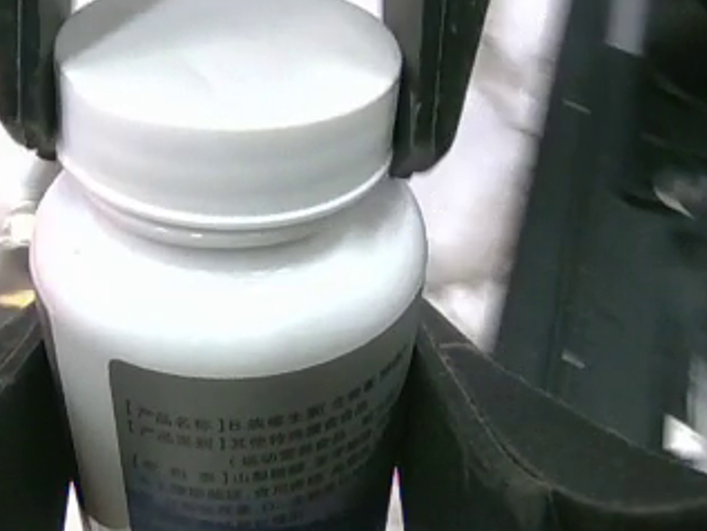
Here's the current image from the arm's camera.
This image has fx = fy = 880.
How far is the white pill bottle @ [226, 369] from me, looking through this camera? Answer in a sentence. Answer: It's 90 millimeters away.
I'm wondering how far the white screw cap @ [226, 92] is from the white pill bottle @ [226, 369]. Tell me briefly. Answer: roughly 28 millimeters
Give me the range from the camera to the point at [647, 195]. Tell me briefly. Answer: About 458 millimeters from the camera.
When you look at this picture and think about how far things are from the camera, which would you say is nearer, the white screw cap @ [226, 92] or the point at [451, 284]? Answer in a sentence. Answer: The white screw cap @ [226, 92] is nearer the lens.
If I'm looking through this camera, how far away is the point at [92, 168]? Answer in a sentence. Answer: I'd estimate 84 millimeters.
